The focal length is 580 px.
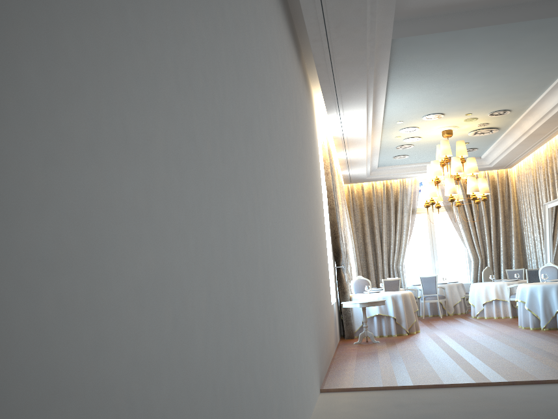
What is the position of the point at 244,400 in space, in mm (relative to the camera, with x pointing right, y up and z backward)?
(-165, -921, -2779)

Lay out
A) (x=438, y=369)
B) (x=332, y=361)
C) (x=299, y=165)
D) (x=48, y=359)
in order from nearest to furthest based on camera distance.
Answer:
1. (x=48, y=359)
2. (x=299, y=165)
3. (x=438, y=369)
4. (x=332, y=361)

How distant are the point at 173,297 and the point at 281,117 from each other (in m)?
3.60

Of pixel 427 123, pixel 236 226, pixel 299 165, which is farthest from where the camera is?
pixel 427 123

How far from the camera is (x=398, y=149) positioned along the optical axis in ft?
48.3

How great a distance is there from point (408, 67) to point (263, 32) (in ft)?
15.6

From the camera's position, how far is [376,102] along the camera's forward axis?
10271 mm

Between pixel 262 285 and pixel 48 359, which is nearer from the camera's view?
pixel 48 359

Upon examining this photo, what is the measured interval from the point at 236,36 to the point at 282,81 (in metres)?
2.23

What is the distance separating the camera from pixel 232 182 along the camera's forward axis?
116 inches

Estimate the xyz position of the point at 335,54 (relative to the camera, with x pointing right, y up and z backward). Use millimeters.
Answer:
(727, 1977, -7397)

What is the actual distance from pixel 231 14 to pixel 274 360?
2.14 metres

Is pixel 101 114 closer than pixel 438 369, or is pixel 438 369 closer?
pixel 101 114

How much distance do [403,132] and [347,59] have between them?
5.55m

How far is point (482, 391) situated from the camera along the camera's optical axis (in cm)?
605

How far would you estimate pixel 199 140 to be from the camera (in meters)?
2.39

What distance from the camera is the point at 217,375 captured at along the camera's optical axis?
7.66 ft

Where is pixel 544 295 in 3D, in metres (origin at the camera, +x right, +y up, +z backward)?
(4.92, -1.60, -10.81)

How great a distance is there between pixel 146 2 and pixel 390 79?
788cm

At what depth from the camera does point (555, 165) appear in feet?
45.1

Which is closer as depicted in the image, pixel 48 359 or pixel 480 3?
pixel 48 359

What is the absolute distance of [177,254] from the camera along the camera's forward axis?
1974mm

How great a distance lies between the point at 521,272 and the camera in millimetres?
15688
